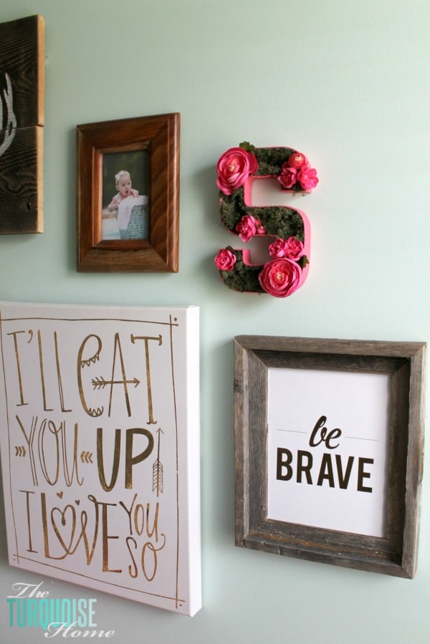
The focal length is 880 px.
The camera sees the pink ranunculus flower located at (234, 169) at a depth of 135cm.
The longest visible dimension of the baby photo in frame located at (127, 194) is 26cm.
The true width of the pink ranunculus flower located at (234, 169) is 7cm.
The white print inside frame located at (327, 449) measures 19cm across.
